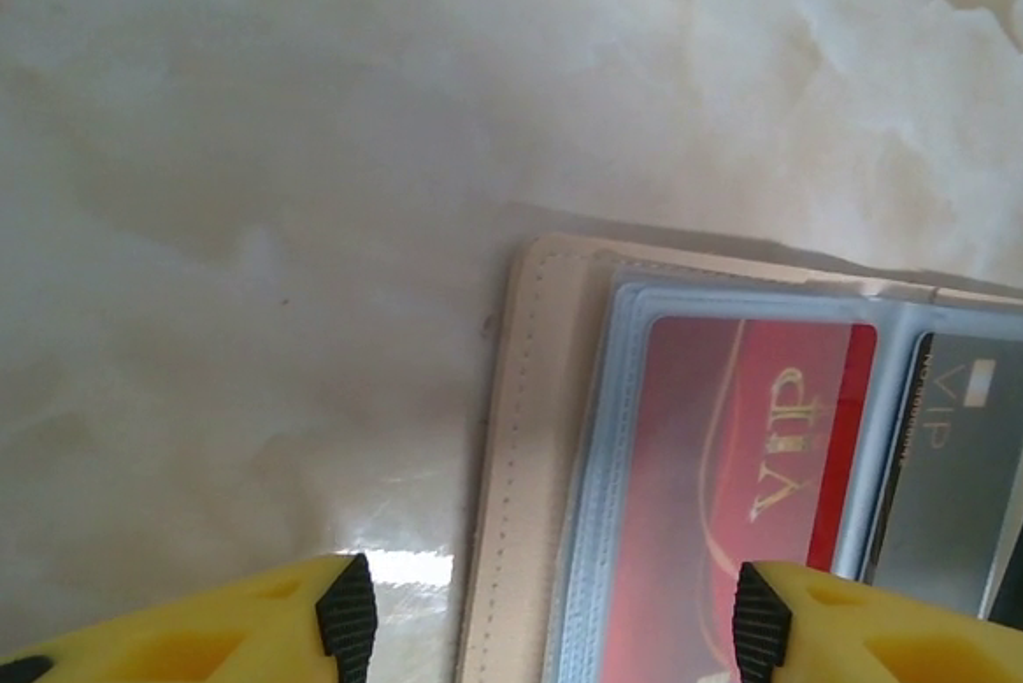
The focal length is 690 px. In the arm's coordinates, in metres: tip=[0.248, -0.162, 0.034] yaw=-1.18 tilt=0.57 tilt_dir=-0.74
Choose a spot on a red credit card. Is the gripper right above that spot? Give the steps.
Red credit card: pixel (750, 404)
Going straight down, the gripper lands at: (482, 519)
Offset right in the picture ~ 0.048 m
Offset up in the picture ~ 0.016 m
Picture right, in the arm's axes = (cos(yaw), sin(yaw)) = (cos(-1.18), sin(-1.18)) = (0.381, -0.925)
Picture up, in the arm's axes = (-sin(yaw), cos(yaw)) = (0.925, 0.381)
Move = offset right * picture right + offset up * picture up = 0.048 * (0.381, -0.925) + 0.016 * (0.925, 0.381) = (0.033, -0.038) m
Target = tip + move = (0.248, -0.162) + (0.033, -0.038) = (0.281, -0.200) m
Length of the move = sqrt(0.033**2 + (-0.038)**2) = 0.050 m
Lined up (within 0.02 m)? 0.050 >= 0.02, so no
